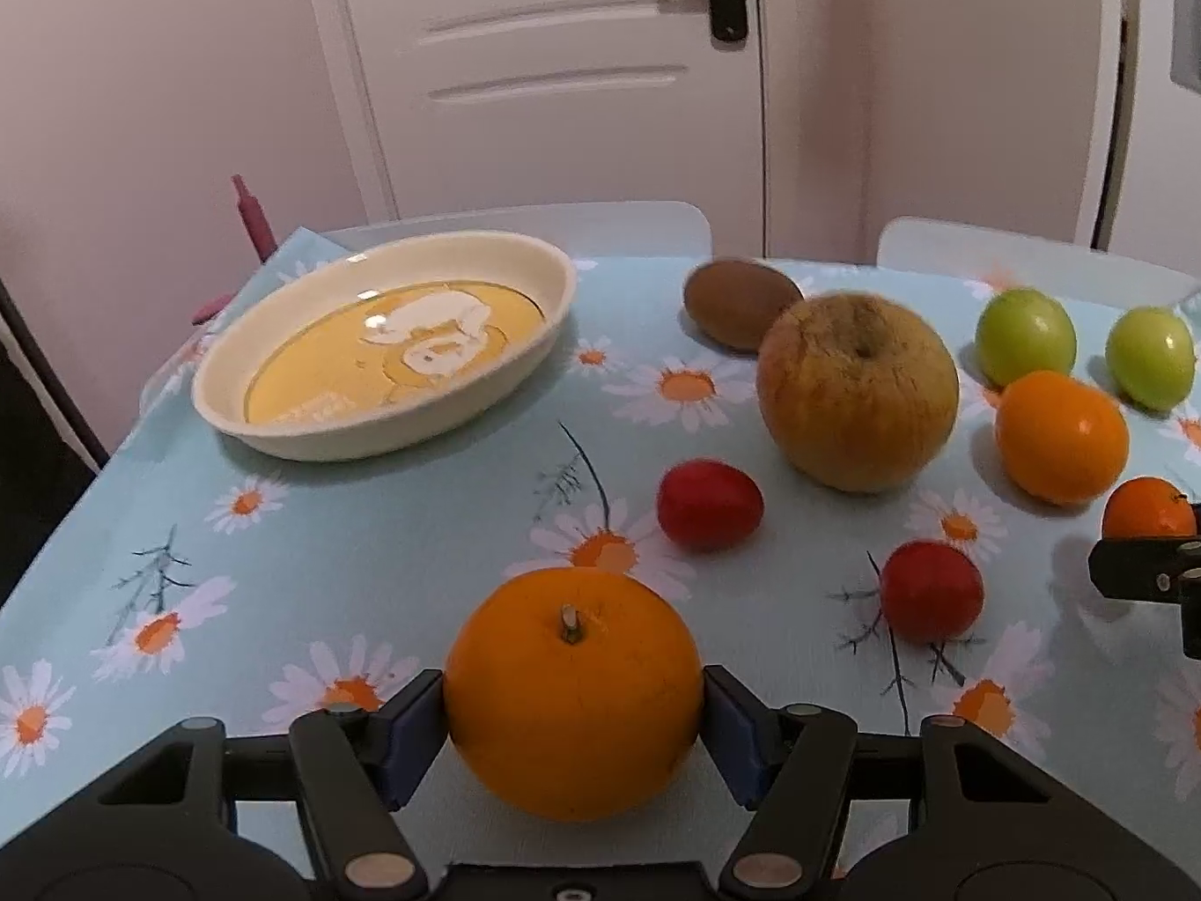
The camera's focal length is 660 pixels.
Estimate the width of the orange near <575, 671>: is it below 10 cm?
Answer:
Yes.
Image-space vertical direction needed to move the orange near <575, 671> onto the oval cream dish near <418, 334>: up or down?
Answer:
Up.
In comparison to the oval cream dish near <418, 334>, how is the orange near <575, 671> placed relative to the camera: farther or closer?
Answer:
Closer.
